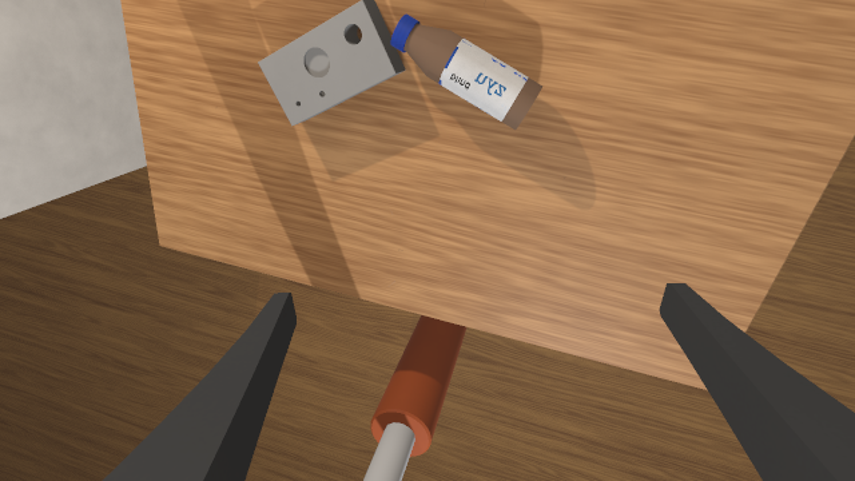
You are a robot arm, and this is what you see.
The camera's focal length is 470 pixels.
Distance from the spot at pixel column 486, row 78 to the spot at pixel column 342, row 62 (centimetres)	14 centimetres
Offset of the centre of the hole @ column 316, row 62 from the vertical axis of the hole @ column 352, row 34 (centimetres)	5 centimetres
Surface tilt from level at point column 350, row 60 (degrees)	0°
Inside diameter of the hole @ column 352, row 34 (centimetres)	2 centimetres
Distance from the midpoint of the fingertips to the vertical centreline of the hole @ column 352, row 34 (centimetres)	18 centimetres
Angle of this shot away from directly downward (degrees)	29°
